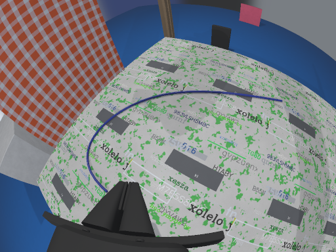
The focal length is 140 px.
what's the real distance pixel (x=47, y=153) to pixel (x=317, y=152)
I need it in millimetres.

1219 millimetres

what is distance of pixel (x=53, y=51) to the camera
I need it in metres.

0.307 metres

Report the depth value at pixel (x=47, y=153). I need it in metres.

0.658 metres

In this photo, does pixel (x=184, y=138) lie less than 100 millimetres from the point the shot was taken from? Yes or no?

no

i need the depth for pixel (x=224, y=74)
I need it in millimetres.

242 millimetres

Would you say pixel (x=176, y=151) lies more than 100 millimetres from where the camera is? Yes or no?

yes

